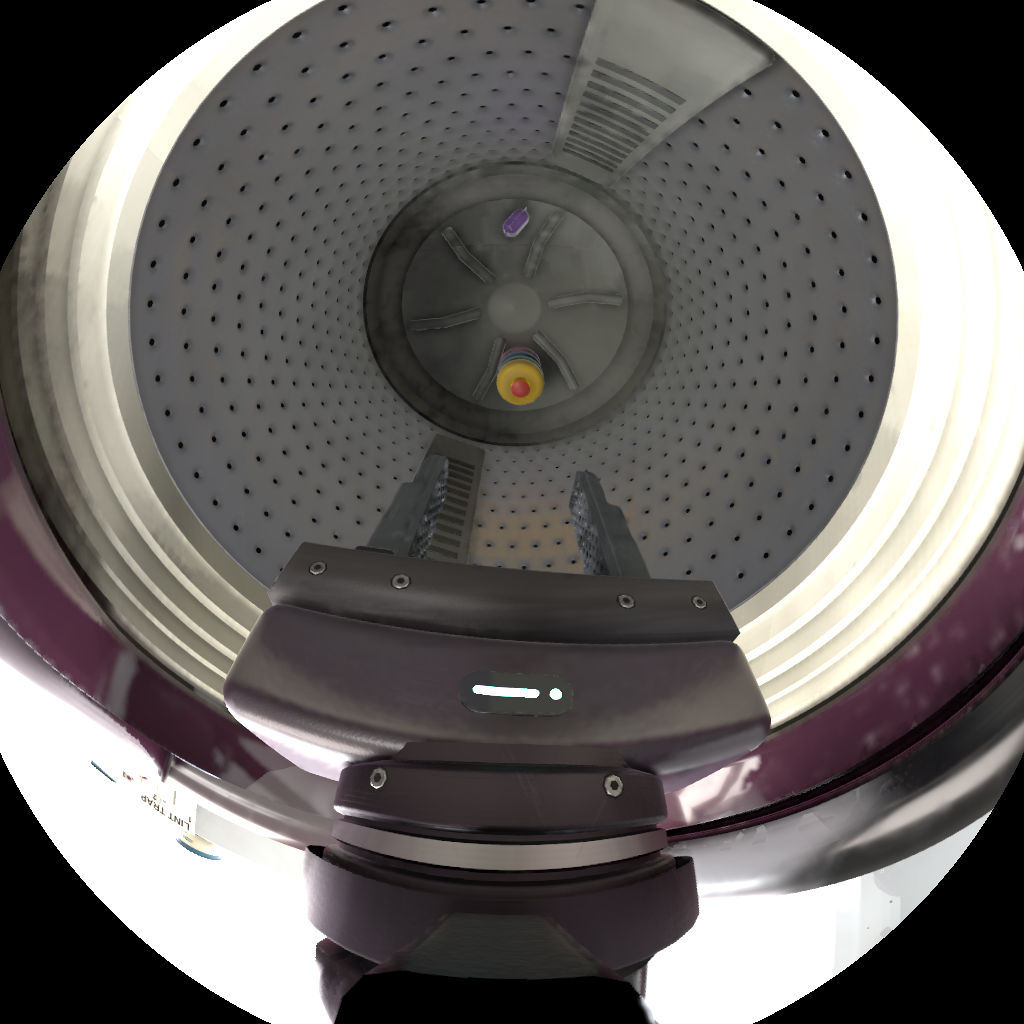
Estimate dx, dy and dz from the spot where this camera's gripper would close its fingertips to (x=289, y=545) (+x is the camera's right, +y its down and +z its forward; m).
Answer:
(-0.173, 0.041, 0.063)

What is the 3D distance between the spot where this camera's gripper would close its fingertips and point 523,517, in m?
0.228

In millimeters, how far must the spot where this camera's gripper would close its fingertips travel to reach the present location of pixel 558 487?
269

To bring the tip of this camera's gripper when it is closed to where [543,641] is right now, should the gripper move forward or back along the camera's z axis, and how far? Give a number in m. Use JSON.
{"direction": "back", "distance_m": 0.099}

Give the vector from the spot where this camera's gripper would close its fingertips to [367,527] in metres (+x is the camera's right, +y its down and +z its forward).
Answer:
(-0.136, 0.030, 0.139)

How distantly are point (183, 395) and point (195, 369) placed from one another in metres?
0.021

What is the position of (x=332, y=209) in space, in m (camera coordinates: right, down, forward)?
(-0.169, -0.284, 0.198)

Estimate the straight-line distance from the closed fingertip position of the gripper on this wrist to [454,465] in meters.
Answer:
0.275

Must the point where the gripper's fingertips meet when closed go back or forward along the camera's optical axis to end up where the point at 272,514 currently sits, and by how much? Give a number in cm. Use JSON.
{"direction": "forward", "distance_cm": 6.0}

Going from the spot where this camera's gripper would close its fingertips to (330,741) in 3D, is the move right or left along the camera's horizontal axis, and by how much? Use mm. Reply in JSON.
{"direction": "left", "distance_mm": 28}

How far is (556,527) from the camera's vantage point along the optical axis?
36.8 centimetres

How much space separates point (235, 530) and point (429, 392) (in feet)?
1.188

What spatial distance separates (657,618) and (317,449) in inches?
12.85

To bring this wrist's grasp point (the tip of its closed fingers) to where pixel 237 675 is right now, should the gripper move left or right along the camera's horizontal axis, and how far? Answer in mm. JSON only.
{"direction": "left", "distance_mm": 48}

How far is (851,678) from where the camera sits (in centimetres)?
9.7

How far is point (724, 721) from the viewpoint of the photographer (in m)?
0.046

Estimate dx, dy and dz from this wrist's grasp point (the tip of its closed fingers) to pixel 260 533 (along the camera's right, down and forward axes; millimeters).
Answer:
(-187, 31, 43)

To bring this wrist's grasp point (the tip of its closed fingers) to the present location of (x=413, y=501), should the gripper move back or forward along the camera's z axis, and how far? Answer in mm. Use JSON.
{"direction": "back", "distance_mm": 44}

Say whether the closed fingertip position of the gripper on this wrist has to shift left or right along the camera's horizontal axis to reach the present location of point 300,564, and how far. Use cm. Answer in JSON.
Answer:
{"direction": "left", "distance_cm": 4.9}

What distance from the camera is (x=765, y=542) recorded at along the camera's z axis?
0.198 metres
